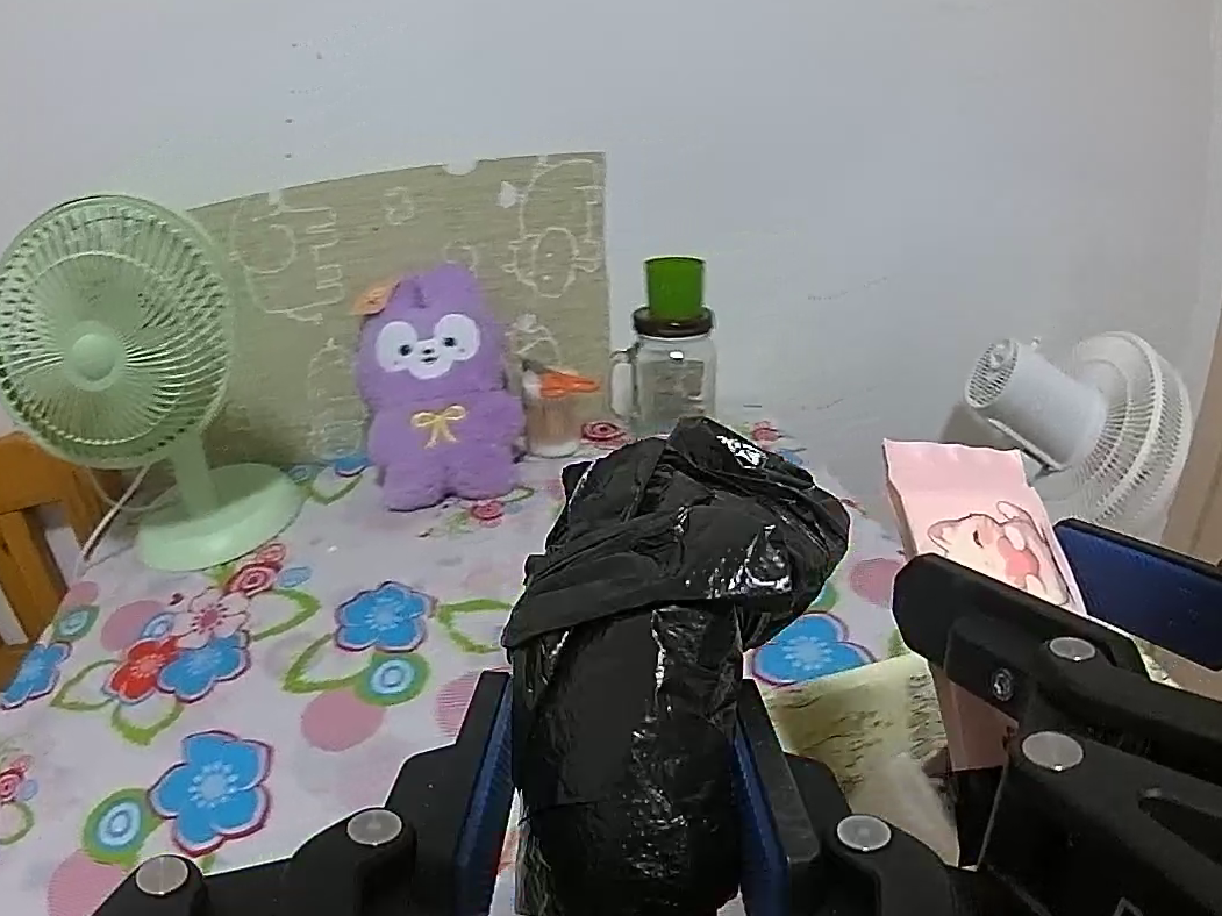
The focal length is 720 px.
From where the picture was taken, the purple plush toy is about 60.0 cm away.
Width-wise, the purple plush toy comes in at 12.9 cm.
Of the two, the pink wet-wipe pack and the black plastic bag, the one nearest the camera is the black plastic bag.
